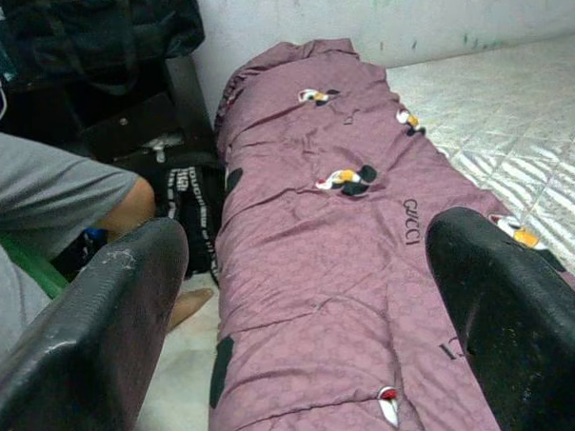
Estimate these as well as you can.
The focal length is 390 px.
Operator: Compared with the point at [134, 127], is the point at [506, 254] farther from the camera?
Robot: no
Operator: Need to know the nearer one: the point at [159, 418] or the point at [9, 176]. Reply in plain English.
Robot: The point at [9, 176].
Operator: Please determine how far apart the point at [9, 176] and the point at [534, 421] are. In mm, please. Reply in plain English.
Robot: Looks like 838 millimetres.
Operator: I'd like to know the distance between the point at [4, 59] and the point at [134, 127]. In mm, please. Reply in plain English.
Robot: About 396 millimetres.
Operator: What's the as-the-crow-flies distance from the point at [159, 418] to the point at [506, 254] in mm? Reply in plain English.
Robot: Best guess: 892 millimetres.
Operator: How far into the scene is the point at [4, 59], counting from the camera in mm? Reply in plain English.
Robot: Looks like 1048 millimetres.
